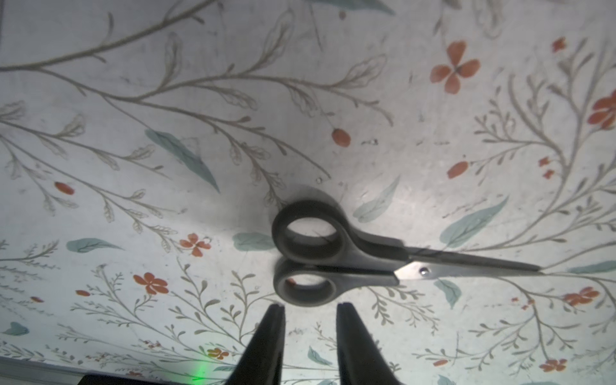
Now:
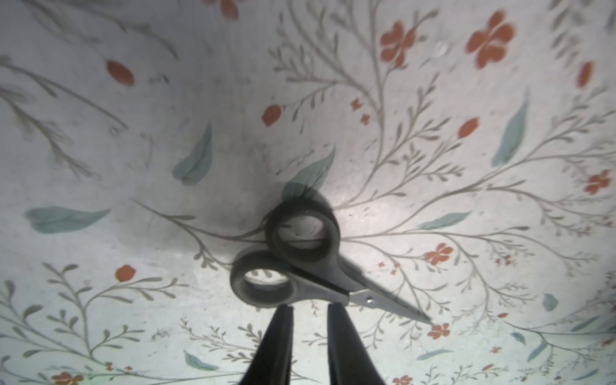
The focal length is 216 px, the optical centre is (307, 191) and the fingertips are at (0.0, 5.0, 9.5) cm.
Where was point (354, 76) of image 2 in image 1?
[552, 137]
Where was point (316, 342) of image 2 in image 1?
[424, 357]
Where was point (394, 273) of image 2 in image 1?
[525, 308]
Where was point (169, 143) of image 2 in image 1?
[360, 190]
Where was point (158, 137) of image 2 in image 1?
[352, 186]
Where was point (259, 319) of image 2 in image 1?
[380, 331]
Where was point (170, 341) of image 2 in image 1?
[302, 338]
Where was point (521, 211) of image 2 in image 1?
out of view
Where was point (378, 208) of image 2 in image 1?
[531, 251]
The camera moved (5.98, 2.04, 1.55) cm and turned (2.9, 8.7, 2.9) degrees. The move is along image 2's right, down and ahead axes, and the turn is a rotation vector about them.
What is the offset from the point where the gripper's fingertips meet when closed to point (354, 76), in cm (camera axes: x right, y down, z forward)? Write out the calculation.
Same point in image 1: (552, 137)
Lens distortion: small
Corrected for the turn = (552, 137) rotated by (-2.9, -8.7, -2.9) degrees = (483, 145)
Shift in x = 483 − 354 = 129 px
Pixels from centre = 483 − 307 = 176 px
Depth = (focal length × move right − pixels from centre × move ahead) / shift = (216 × 5.98 − 176 × 1.55) / 129 = (1291.68 − 272.8) / 129 = 1018.88 / 129 = 7.9 cm
Right of the camera ≈ 1.7 cm
Down from the camera ≈ -4.0 cm
Offset = (right, down, depth) − fingertips = (1.7, -4.0, 7.9) − (0.0, 5.0, 9.5) = (1.7, -9.0, -1.6) cm
Is that point where the fingertips would close? no
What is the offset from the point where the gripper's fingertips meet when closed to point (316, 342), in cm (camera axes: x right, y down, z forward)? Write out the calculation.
Same point in image 1: (424, 357)
Lens distortion: small
Corrected for the turn = (424, 357) rotated by (-2.9, -8.7, -2.9) degrees = (396, 357)
Shift in x = 396 − 316 = 80 px
Pixels from centre = 396 − 307 = 89 px
Depth = (focal length × move right − pixels from centre × move ahead) / shift = (216 × 5.98 − 89 × 1.55) / 80 = (1291.68 − 137.95) / 80 = 1153.73 / 80 = 14.4 cm
Right of the camera ≈ 0.6 cm
Down from the camera ≈ 9.4 cm
Offset = (right, down, depth) − fingertips = (0.6, 9.4, 14.4) − (0.0, 5.0, 9.5) = (0.6, 4.4, 4.9) cm
Is that point where the fingertips would close? no
